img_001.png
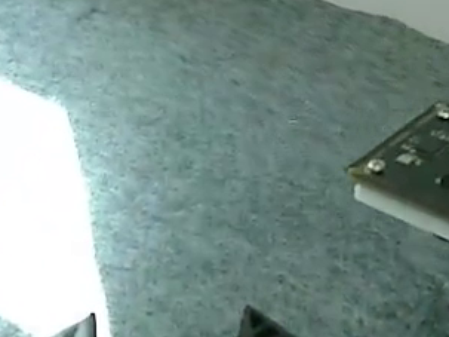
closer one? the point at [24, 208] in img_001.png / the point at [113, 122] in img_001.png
the point at [24, 208] in img_001.png
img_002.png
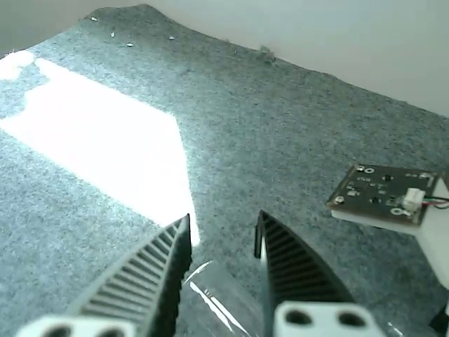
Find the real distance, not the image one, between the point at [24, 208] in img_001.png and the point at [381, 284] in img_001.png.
7.0 inches
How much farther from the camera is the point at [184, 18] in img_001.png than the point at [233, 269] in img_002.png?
8.8 inches
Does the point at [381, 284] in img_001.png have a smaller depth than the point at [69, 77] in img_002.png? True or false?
true
